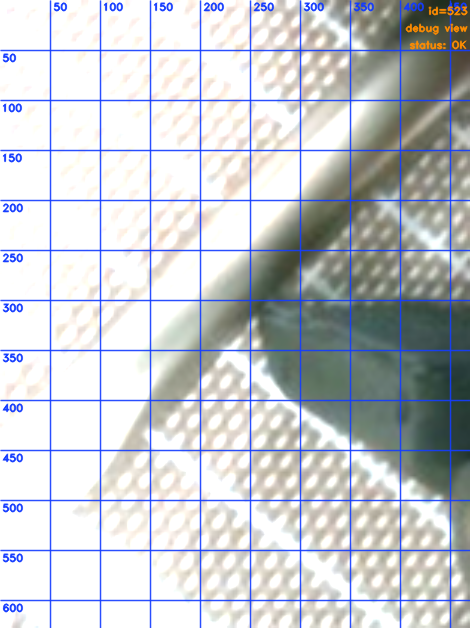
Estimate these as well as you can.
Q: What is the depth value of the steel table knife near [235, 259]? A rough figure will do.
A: 0.10 m.
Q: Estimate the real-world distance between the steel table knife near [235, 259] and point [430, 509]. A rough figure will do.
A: 0.04 m.
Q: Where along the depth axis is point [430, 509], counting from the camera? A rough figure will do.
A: 0.11 m.
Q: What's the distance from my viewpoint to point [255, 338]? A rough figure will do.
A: 0.11 m.
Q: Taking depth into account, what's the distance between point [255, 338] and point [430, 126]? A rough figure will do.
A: 0.03 m.
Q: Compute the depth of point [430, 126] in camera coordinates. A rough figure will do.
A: 0.11 m.
